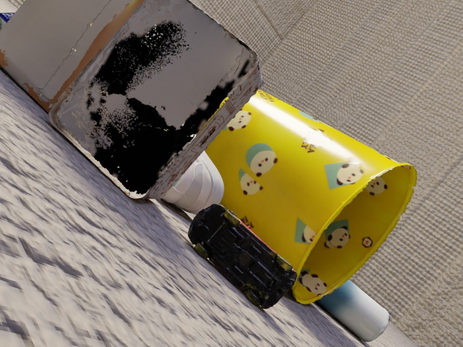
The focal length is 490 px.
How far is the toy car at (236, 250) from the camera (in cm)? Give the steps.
Edges: (195, 214), (284, 295)
Real span ~ 11.0 cm
Span in the image = sqrt((284 - 195)**2 + (295 - 214)**2) = 120 px
Distance from the camera = focal length * real span / span in the image = 490 * 11.0 / 120 = 44.9 cm
